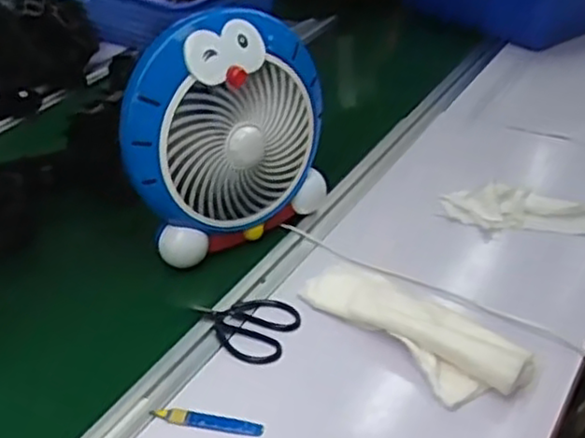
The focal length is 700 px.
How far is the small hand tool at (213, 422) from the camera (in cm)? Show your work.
Edges: (150, 412), (263, 431)
True span across the line of sight ≈ 10.0 cm
Span in pixels = √((263 − 150)² + (431 − 412)²) = 115 px
Depth = focal length × true span / span in pixels = 700 × 10.0 / 115 = 60.9 cm
